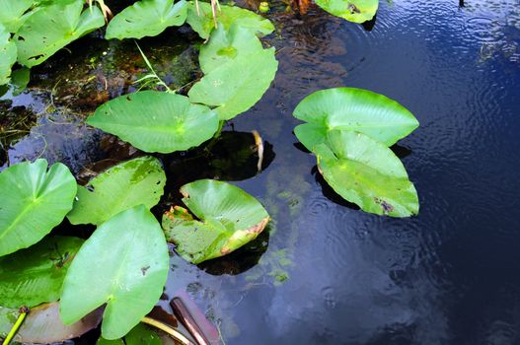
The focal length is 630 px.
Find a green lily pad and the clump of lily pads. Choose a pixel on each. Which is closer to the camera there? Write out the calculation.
Green lily pad: pixel (117, 272), depth ≈ 122.8 cm
Clump of lily pads: pixel (359, 147), depth ≈ 146.8 cm
Comparison: 122.8 < 146.8
Answer: green lily pad
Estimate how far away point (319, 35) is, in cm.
191.6
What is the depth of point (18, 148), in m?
1.64
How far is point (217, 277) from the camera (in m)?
1.36
